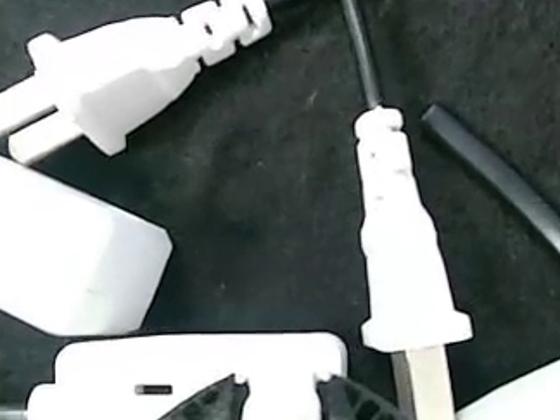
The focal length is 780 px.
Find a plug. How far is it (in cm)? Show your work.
Position in the image: (99, 82)
Opposite edges: (108, 25), (134, 127)
Apparent size = √((134 − 108)² + (127 − 25)²) = 105 px
Actual size ≈ 1.7 cm
Depth = focal length × actual size ÷ apparent size = 780 × 1.7 ÷ 105 = 12.6 cm
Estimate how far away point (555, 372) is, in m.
0.125
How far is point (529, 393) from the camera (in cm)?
12.4
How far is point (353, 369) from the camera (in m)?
0.140
